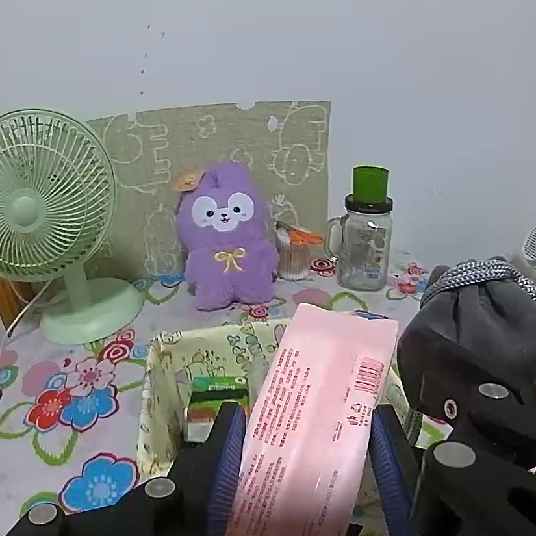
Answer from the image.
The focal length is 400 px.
To make the purple plush toy bump the pink packet @ (x=308, y=429) by a sideways shove, should the shove go rightward or leftward, as the camera sees it? rightward
If this image were mirrored left-to-right, would the pink packet @ (x=308, y=429) then be to the left or right of the purple plush toy? left
Dragging both straight at the camera, does the pink packet @ (x=308, y=429) reach it after the purple plush toy? no
